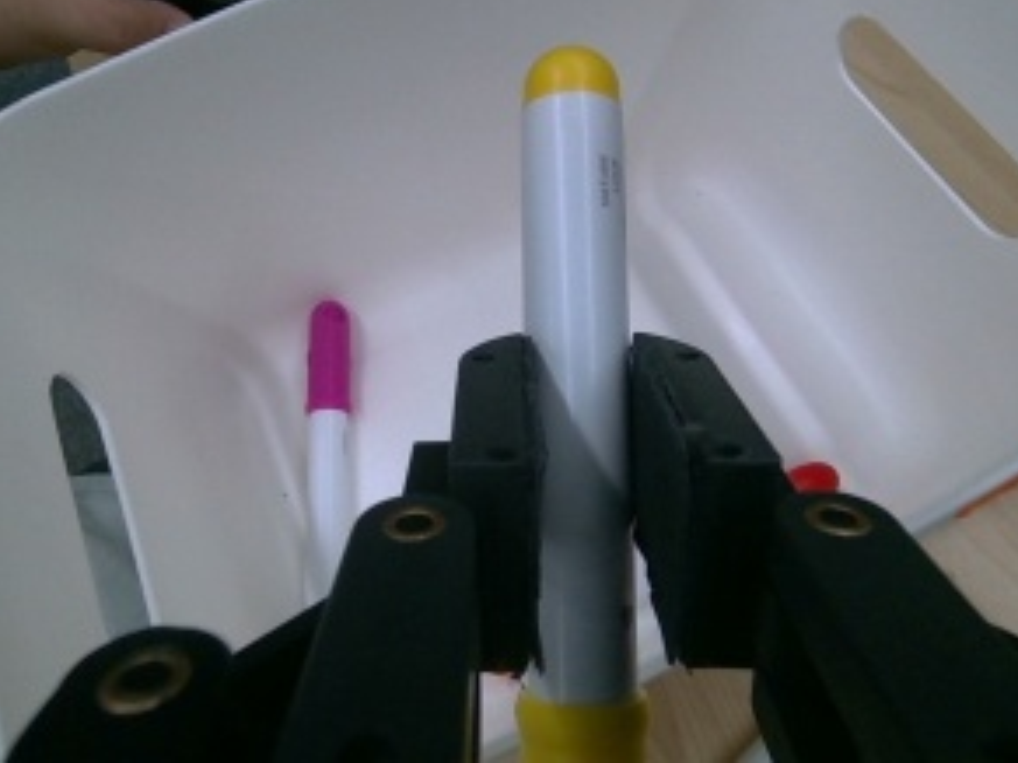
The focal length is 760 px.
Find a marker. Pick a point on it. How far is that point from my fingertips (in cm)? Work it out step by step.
Where the fingertips would meet: pixel (573, 387), depth ≈ 11.2 cm
Marker: pixel (571, 110), depth ≈ 10.9 cm
Forward = object depth - fingertip depth = 10.9 - 11.2 = -0.3 cm
Right of the fingertips ≈ 0.0 cm
Down from the fingertips ≈ -4.0 cm
Straight-line distance = sqrt(forward^2 + right^2 + down^2) = sqrt((-0.3)^2 + 0.0^2 + (-4.0)^2) = 4.0 cm
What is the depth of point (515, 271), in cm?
30.8
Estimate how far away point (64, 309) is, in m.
0.211
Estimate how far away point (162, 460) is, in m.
0.232
